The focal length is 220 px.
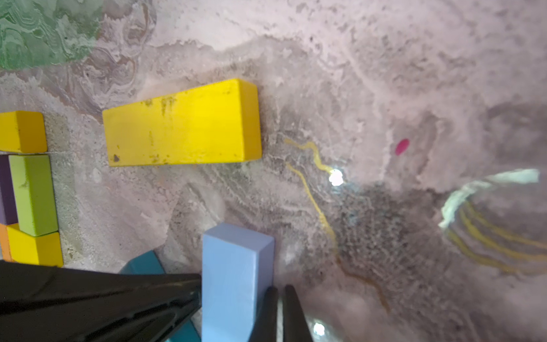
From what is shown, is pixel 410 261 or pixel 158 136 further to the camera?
pixel 158 136

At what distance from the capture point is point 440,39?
6.4 cm

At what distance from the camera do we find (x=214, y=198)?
0.362 feet

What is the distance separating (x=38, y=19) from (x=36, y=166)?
0.103 m

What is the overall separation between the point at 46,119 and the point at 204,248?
18.5 centimetres

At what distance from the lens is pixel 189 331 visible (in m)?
0.124

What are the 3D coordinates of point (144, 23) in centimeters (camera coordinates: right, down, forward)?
(-6.8, -7.2, 11.9)

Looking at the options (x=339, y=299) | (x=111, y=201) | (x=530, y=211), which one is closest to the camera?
(x=530, y=211)

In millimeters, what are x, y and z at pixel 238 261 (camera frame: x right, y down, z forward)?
(-14, 34, 90)

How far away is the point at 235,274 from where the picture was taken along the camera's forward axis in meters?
0.091

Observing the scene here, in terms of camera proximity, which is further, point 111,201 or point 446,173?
point 111,201

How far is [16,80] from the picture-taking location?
19.7 centimetres

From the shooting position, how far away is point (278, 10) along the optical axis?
0.085m

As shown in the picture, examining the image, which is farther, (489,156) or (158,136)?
(158,136)

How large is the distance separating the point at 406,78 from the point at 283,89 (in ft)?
0.139

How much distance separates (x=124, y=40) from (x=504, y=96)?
17.0 centimetres

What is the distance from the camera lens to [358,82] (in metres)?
0.075

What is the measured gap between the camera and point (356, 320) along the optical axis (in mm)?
85

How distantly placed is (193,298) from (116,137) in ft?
0.284

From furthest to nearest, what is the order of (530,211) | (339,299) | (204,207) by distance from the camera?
(204,207) → (339,299) → (530,211)

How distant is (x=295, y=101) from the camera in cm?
8.6

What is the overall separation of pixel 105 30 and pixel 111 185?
0.089m

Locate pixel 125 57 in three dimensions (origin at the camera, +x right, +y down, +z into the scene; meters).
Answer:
(-0.084, -0.060, 0.129)
